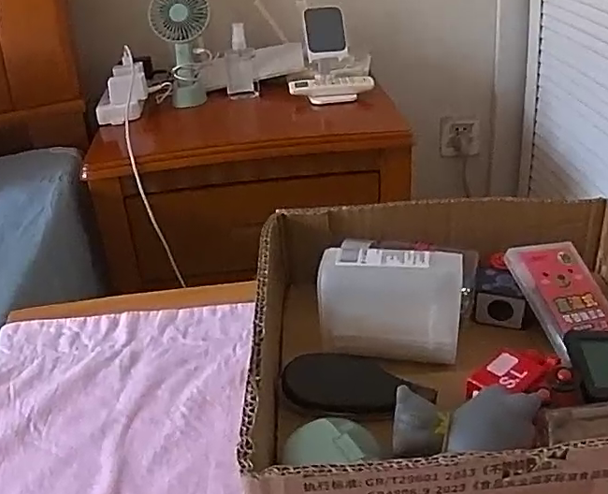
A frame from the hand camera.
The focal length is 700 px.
Prompt: What is the range offset of the small dark cube at (499, 308) behind the pink cloth at (144, 475)? Say it as you would aloud.
Response: Seven centimetres

Prompt: Does the gap between the lens and the red toy car at (518, 376) exceed 20 centimetres?
Response: Yes

Prompt: Tell me the distance from the viewpoint to pixel (334, 82). Say it as you would aloud.
Response: One hundred nine centimetres

Prompt: When you look at this photo, can you tell me which of the two, pixel (128, 322) or the white plastic container at (387, 305), is positioned farther away from the camera that took it?
Response: Pixel (128, 322)

Prompt: Where along the depth axis is the black oval case at (338, 385), counting from the camera? Say it as you would aloud.
Response: Thirty-eight centimetres

Prompt: farther from camera: pixel (400, 321) or pixel (547, 58)?
Response: Pixel (547, 58)

Prompt: What's the distance from my viewpoint to the flat pink packet at (565, 299)? Say it as you would aloud.
Response: Forty-one centimetres

Prompt: What's the depth of pixel (134, 431) in this frame? Say it as you would aloud.
Response: Forty centimetres

